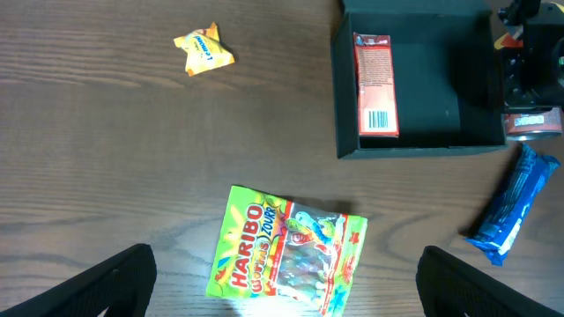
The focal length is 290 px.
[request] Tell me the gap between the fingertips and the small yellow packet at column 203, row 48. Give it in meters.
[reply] 0.355
